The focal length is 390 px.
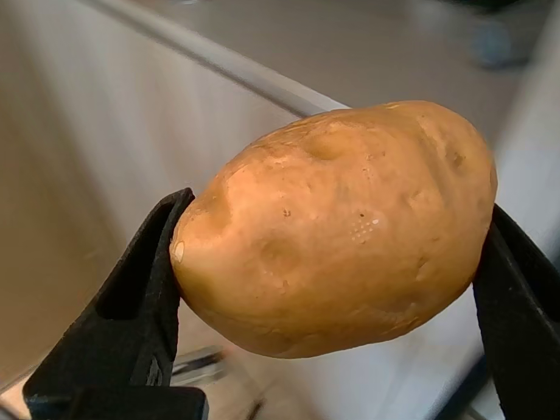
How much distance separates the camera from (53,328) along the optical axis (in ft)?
4.516

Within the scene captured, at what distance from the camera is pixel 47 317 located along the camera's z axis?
4.411ft

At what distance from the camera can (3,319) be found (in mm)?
1235

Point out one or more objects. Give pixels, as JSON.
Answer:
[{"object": "golden-brown potato", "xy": [334, 232]}]

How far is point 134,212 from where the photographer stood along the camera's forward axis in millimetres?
1370
